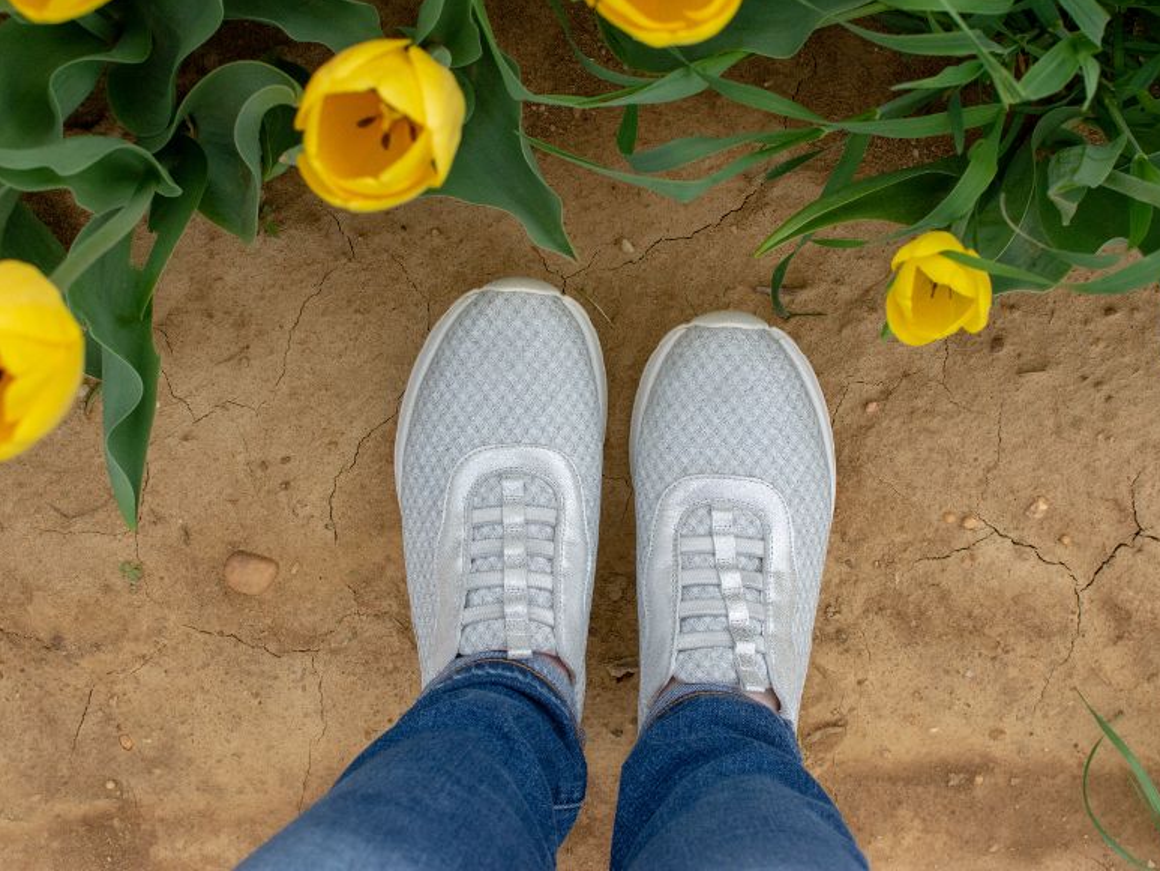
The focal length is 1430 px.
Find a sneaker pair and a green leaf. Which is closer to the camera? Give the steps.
Sneaker pair: pixel (548, 493), depth ≈ 75.8 cm
Green leaf: pixel (122, 362), depth ≈ 59.1 cm
Compare the depths: 59.1 < 75.8
Closer to the camera: green leaf
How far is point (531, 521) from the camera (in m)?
0.756
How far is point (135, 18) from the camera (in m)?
0.597
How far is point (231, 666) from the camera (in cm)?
78.6
